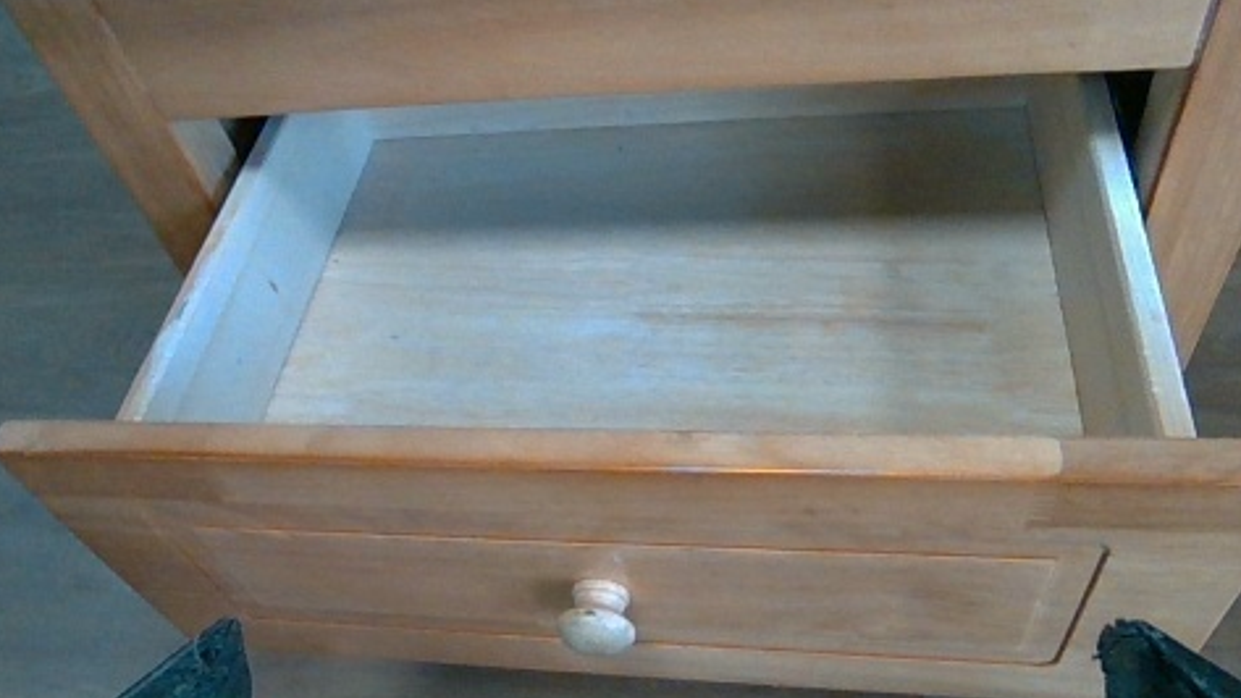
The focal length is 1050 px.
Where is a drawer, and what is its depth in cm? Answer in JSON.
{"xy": [518, 455], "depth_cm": 28.2}
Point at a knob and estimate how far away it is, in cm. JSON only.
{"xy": [599, 615], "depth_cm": 31.9}
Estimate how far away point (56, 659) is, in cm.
76.7
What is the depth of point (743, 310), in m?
0.446
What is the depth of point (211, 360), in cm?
41.8
